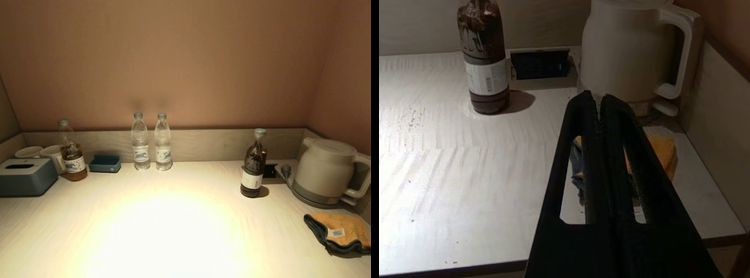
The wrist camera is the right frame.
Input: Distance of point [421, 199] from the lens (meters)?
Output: Approximately 0.489 m.
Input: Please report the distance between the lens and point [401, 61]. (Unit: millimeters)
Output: Somewhere near 789 mm.
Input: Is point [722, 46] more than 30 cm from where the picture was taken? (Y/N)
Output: Y
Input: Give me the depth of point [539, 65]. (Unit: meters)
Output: Point [539, 65] sits about 0.738 m away.
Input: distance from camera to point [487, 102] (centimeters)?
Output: Point [487, 102] sits about 62.3 cm away.
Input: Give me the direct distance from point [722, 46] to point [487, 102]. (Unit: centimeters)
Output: 36.2 cm or so.
